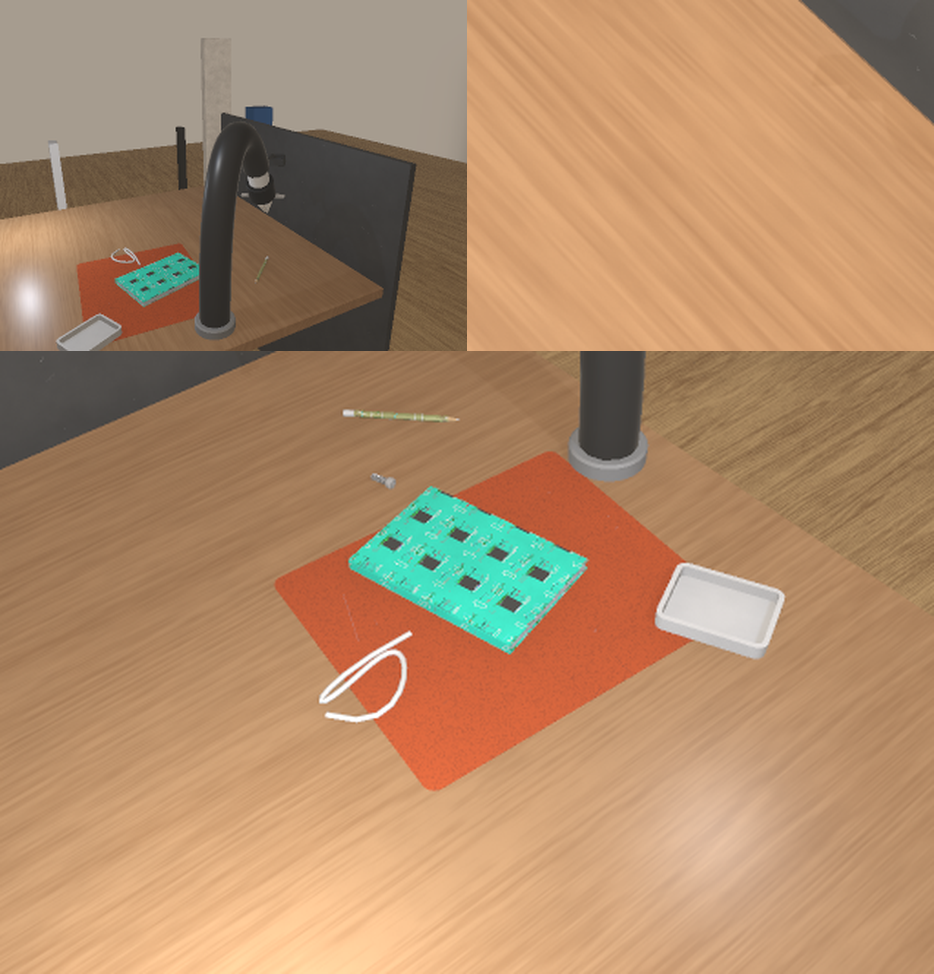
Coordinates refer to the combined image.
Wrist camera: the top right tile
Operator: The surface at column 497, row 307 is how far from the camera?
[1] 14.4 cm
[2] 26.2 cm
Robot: 2
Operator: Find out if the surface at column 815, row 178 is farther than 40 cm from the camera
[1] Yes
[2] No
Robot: 2
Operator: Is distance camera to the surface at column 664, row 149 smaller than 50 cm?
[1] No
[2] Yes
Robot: 2
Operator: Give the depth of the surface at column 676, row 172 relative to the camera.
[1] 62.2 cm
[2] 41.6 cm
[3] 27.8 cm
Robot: 3
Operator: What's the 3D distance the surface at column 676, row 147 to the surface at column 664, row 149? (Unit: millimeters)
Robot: 6 mm
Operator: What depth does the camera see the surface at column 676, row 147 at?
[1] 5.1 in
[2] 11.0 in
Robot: 2
